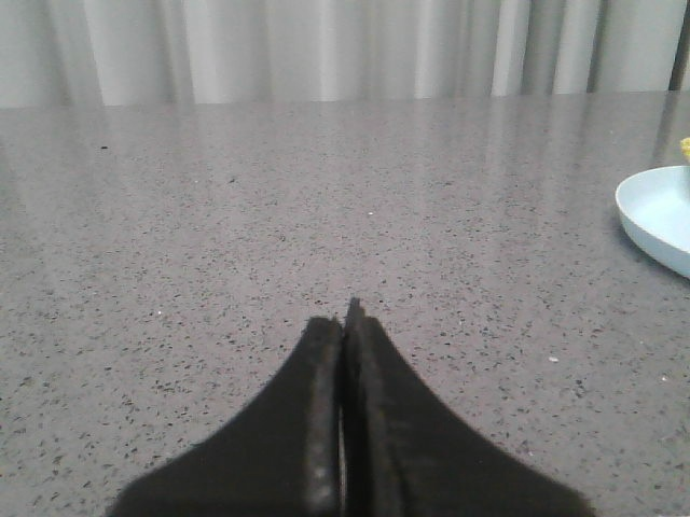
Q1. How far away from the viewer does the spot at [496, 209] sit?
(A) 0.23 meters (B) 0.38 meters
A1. B

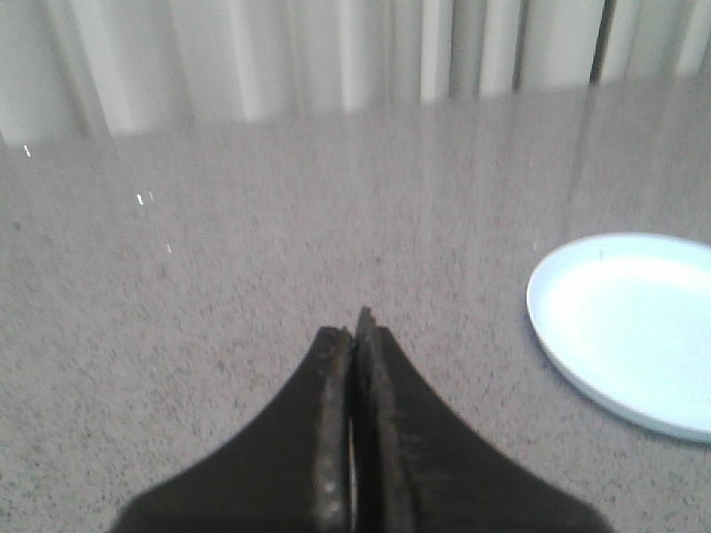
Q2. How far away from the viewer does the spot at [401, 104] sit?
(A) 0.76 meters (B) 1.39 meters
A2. A

